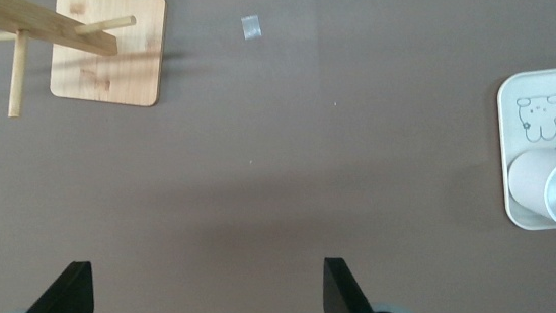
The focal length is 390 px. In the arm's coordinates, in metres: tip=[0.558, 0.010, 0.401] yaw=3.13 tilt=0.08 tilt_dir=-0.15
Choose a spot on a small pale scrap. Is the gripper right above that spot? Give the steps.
Small pale scrap: pixel (252, 25)
Going straight down, the gripper lands at: (250, 141)
Offset right in the picture ~ 0.005 m
Offset up in the picture ~ 0.166 m
Picture right, in the arm's axes = (cos(yaw), sin(yaw)) = (cos(3.13), sin(3.13)) = (-1.000, 0.012)
Picture up, in the arm's axes = (-sin(yaw), cos(yaw)) = (-0.012, -1.000)
Move = offset right * picture right + offset up * picture up = 0.005 * (-1.000, 0.012) + 0.166 * (-0.012, -1.000) = (-0.007, -0.166) m
New position = tip + move = (0.558, 0.010) + (-0.007, -0.166) = (0.551, -0.156) m
Distance to move = sqrt((-0.007)**2 + (-0.166)**2) = 0.166 m
Lined up (within 0.02 m)? 0.166 >= 0.02, so no
